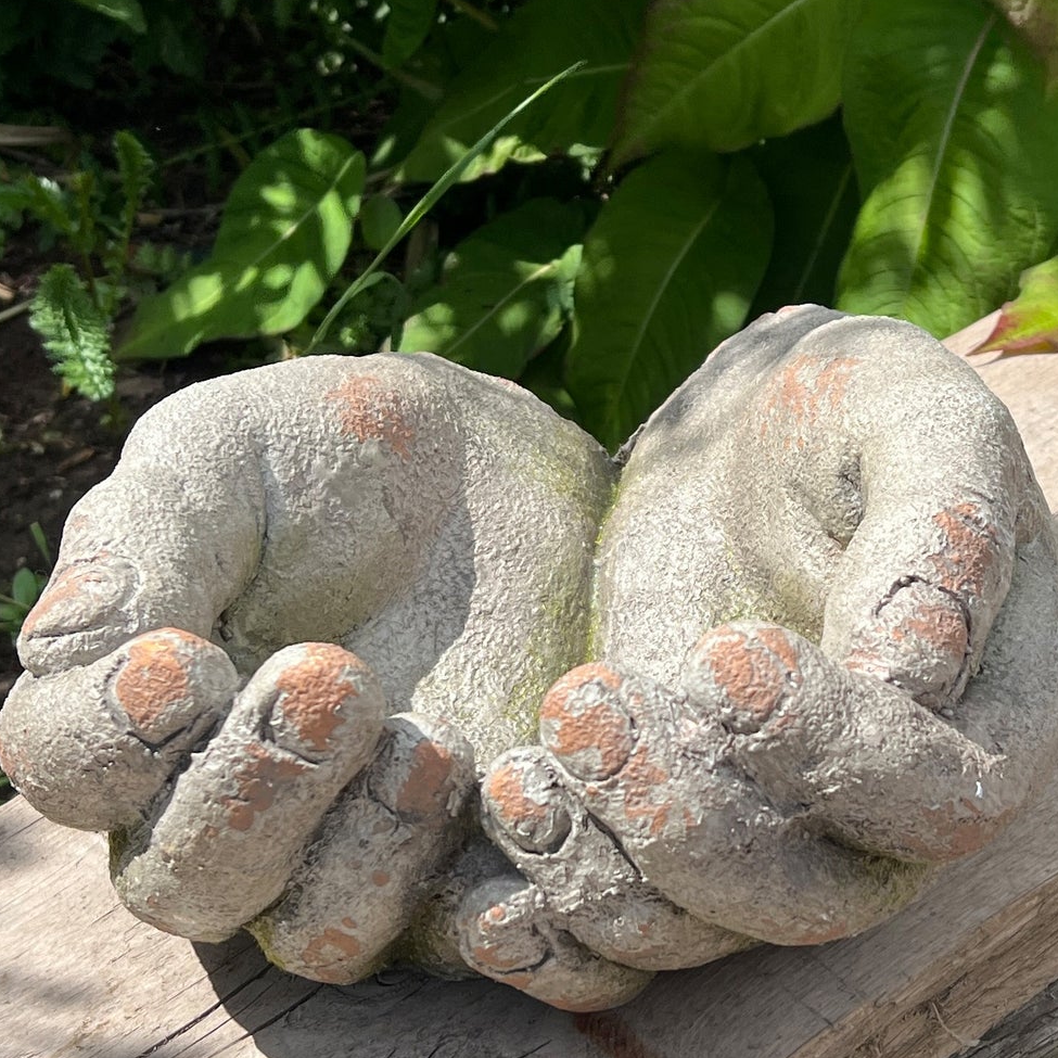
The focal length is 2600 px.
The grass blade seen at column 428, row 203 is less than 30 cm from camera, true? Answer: No
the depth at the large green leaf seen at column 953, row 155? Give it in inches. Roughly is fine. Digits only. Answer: 30
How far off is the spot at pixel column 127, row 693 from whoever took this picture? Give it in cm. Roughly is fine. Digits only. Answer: 47
